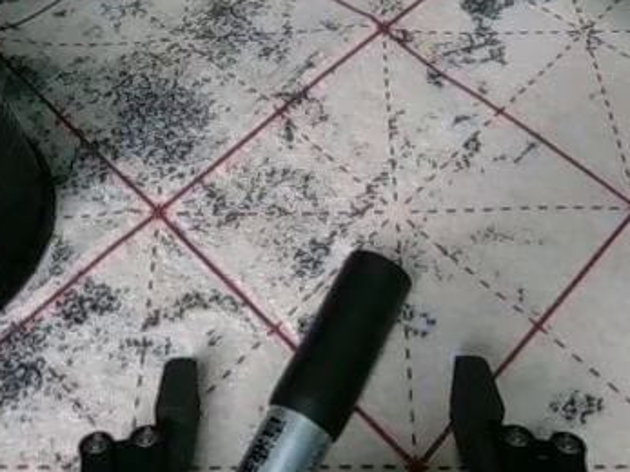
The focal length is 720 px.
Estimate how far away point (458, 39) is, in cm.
25.0
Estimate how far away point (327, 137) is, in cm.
22.9
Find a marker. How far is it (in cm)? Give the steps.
Position in the image: (325, 374)
Edges: (274, 391), (343, 426)
Size in the image = √((343 − 274)² + (426 − 391)²) = 77 px
Actual size ≈ 1.9 cm
Distance = focal length × actual size / size in the image = 720 × 1.9 / 77 = 17.8 cm
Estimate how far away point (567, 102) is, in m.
0.233
